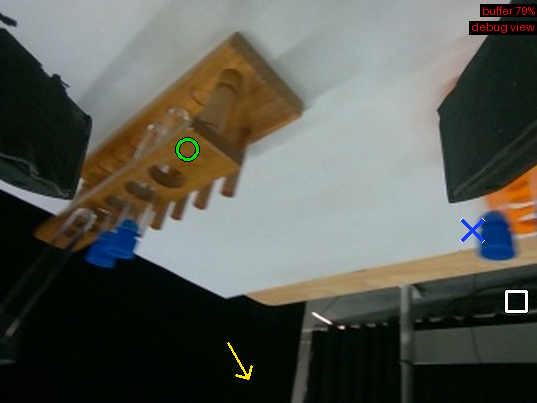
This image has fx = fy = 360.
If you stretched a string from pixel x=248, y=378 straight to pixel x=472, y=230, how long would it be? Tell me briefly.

About 1218 mm.

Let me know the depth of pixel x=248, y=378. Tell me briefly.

Close to 1349 mm.

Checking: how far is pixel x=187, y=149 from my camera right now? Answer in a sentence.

That's 194 mm.

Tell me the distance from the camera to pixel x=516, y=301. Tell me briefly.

About 1709 mm.

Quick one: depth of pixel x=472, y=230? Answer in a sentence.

The depth is 338 mm.

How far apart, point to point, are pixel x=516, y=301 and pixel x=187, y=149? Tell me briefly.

2055 mm or so.

